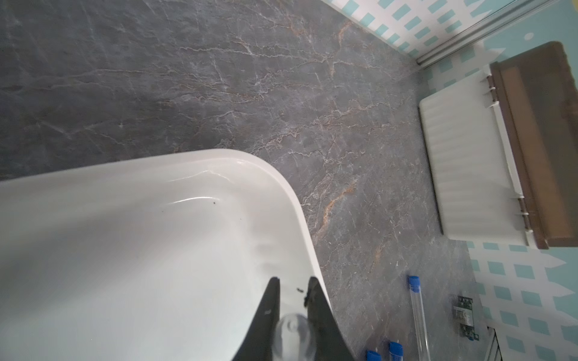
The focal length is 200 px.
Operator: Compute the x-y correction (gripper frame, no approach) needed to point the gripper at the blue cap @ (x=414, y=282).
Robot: right: 19.3 centimeters, down: 19.6 centimeters
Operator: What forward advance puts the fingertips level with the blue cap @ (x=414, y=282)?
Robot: 14.9 centimeters
